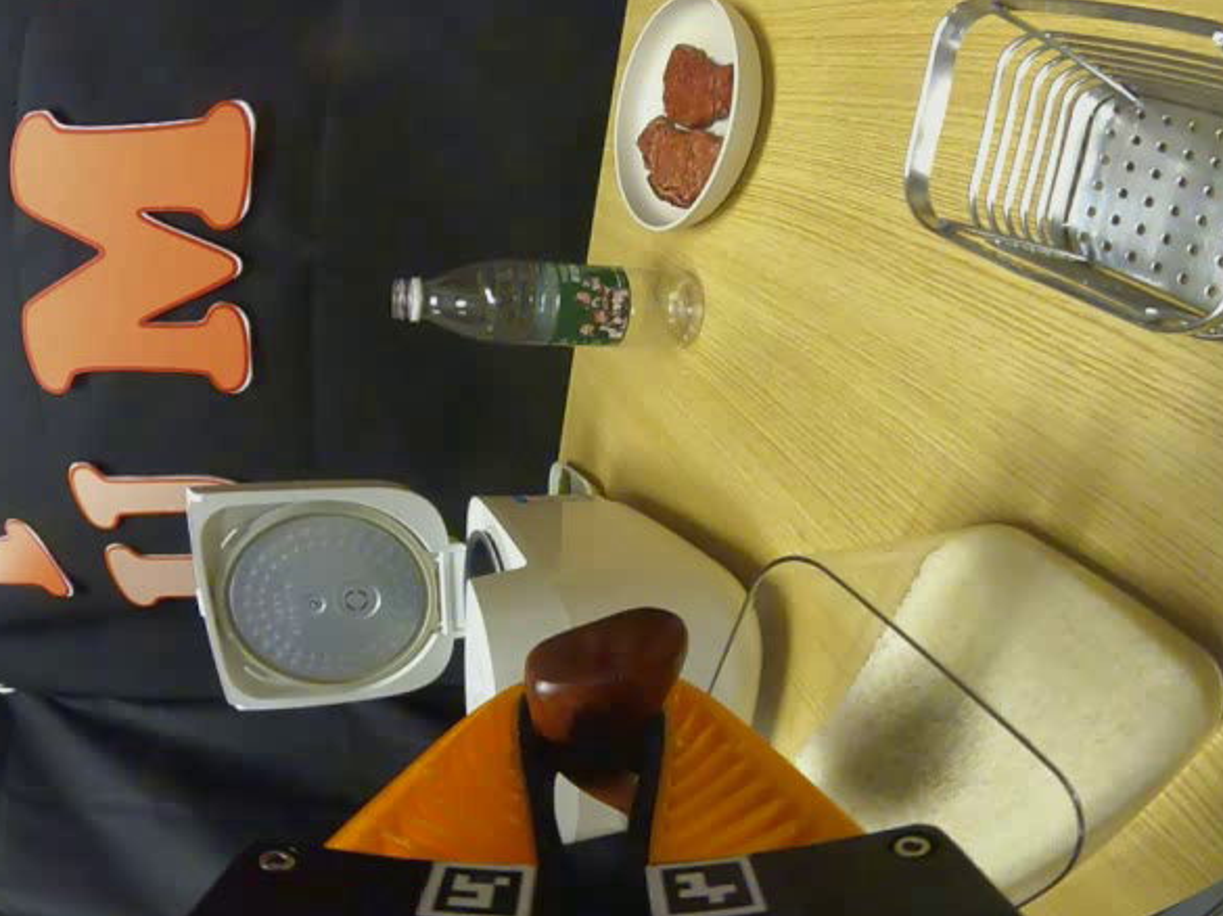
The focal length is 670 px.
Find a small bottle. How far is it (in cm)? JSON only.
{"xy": [517, 302], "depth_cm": 43.3}
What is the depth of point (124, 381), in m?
0.665
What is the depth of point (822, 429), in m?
0.361
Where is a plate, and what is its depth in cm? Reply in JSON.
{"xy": [693, 19], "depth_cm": 42.7}
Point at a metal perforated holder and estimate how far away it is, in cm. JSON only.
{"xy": [1138, 229], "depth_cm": 16.7}
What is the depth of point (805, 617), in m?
0.356
